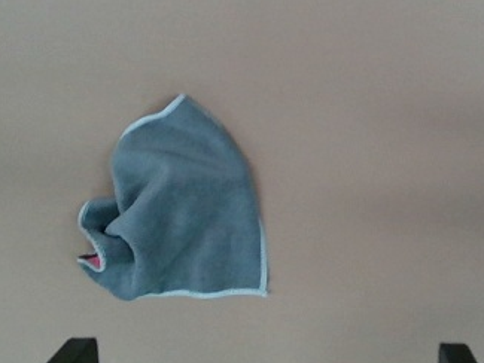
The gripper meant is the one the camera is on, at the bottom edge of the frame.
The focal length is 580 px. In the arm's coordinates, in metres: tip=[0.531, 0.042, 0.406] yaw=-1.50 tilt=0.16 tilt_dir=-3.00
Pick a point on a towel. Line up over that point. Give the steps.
Towel: at (177, 231)
Where the gripper would land: (291, 90)
Error right in the picture ≈ -0.117 m
Error up in the picture ≈ -0.141 m
Picture right, in the arm's axes = (cos(yaw), sin(yaw)) = (cos(-1.50), sin(-1.50)) = (0.071, -0.997)
Picture up, in the arm's axes = (-sin(yaw), cos(yaw)) = (0.997, 0.071)
Move = error right × picture right + error up × picture up = -0.117 × (0.071, -0.997) + (-0.141) × (0.997, 0.071) = (-0.149, 0.107) m
Target = tip + move = (0.531, 0.042) + (-0.149, 0.107) = (0.382, 0.149) m
Distance to move = √((-0.149)² + 0.107²) = 0.183 m
Lined up already (within 0.02 m)? 0.183 ≥ 0.02, so no
